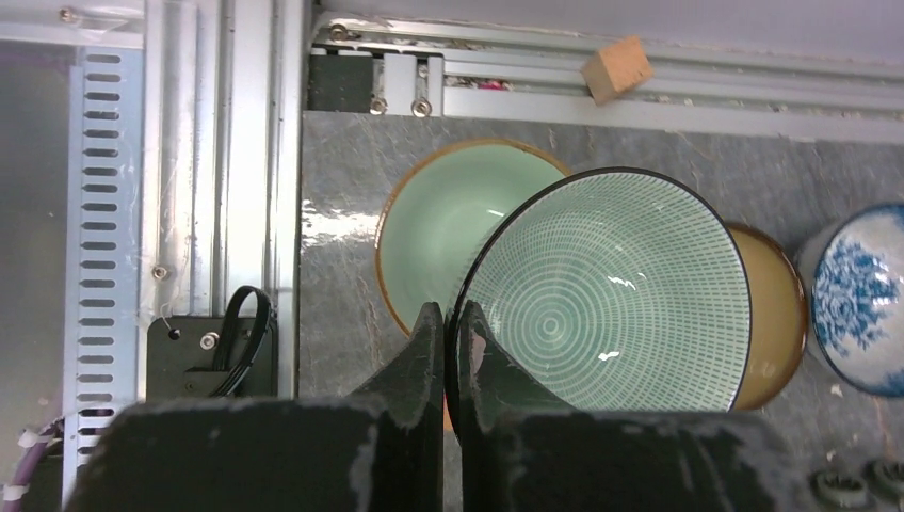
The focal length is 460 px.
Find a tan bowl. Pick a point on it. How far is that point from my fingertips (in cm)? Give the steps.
Where the fingertips would meet: at (453, 315), depth: about 14.9 cm
Tan bowl: at (776, 287), depth: about 26.9 cm
Forward = object depth - fingertip depth = 26.9 - 14.9 = 12.0 cm
Right of the fingertips: about 18.9 cm
Down from the fingertips: about -0.1 cm
Straight-line distance = sqrt(forward^2 + right^2 + down^2) = sqrt(12.0^2 + 18.9^2 + (-0.1)^2) = 22.4 cm
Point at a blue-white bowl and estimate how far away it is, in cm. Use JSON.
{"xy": [852, 256], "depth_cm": 31.8}
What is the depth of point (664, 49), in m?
0.345
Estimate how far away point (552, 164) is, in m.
0.245
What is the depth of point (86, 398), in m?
0.265
